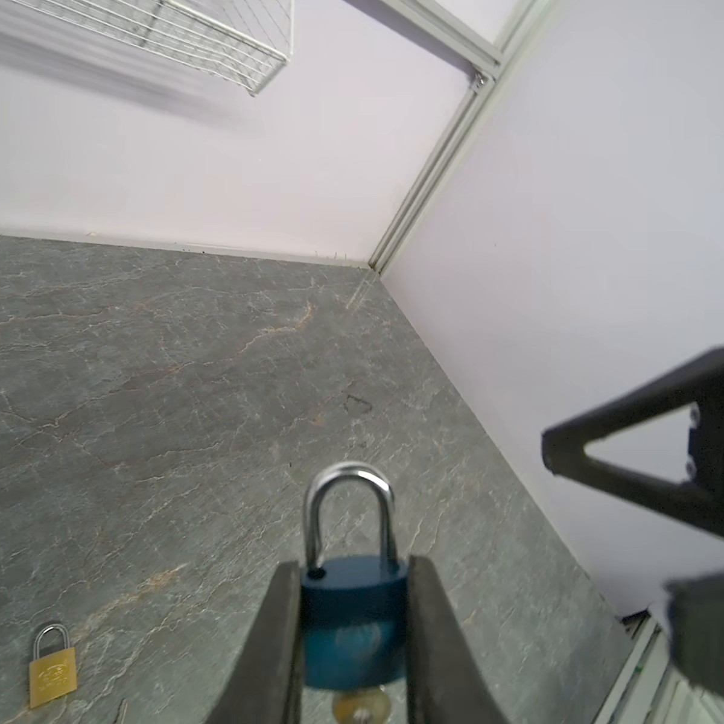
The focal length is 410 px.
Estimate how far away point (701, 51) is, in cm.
50.0
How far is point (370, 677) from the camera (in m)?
0.06
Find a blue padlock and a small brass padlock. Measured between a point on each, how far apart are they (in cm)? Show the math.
Blue padlock: pixel (352, 619), depth ≈ 7.6 cm
Small brass padlock: pixel (50, 670), depth ≈ 26.4 cm
Offset in the image plane ≈ 24.2 cm
Depth offset = 26.4 - 7.6 = 18.8 cm
Total distance = √(offset in the image plane² + depth offset²) = √(24.2² + 18.8²) = 30.6 cm
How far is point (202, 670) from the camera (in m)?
0.31
